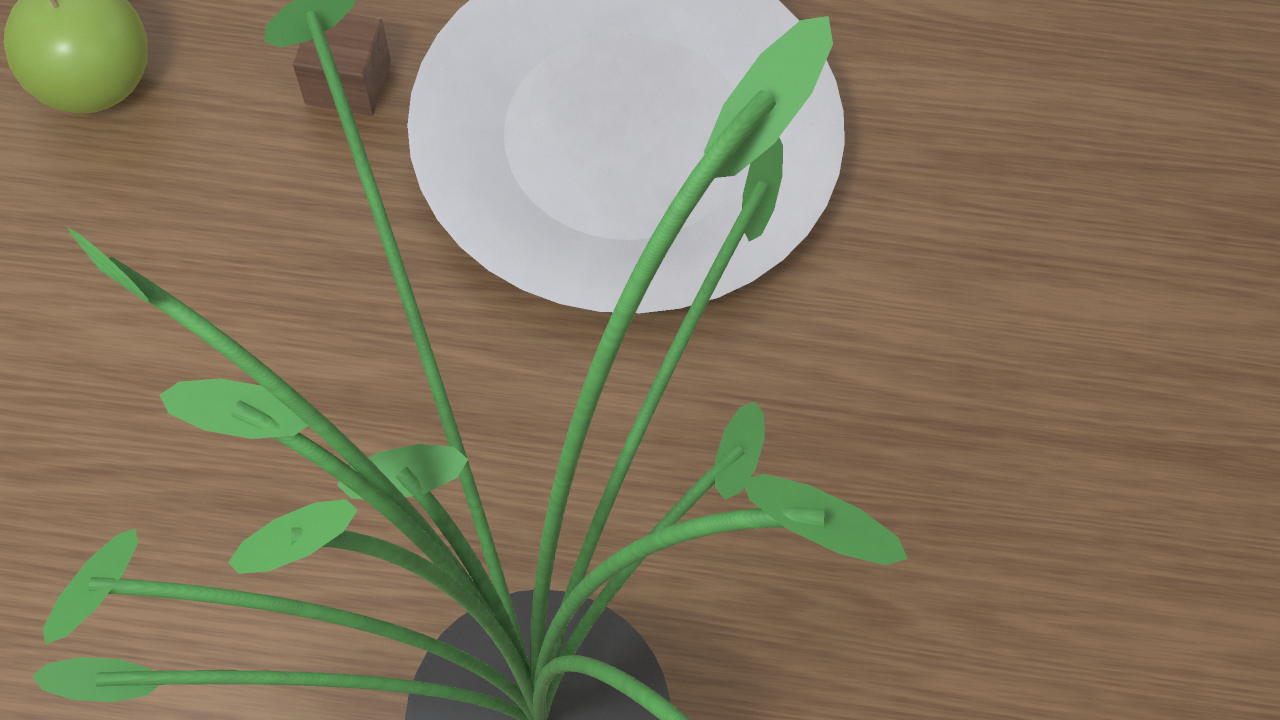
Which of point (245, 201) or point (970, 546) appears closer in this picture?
point (970, 546)

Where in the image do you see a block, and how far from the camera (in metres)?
(353, 63), 0.661 metres

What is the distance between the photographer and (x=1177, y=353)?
64.9 centimetres

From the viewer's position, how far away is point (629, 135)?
0.684 meters

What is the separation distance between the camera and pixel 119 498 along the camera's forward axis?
1.985 feet

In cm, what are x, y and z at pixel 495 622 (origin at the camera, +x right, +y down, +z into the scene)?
(-3.7, 6.7, 37.0)

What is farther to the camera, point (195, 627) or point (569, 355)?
point (569, 355)

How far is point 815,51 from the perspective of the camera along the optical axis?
25.5cm

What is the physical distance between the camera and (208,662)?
1.895ft

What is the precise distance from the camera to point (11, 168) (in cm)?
67.1

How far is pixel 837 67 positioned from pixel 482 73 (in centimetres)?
17.4

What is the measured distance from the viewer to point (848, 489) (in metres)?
0.617

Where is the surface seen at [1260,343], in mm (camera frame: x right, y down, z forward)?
(281, -7, 652)

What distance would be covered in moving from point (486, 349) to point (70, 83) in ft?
0.728

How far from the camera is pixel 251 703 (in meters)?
0.571

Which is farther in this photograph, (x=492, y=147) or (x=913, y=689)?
(x=492, y=147)

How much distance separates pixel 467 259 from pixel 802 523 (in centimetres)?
40.2

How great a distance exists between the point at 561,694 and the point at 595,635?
0.024m
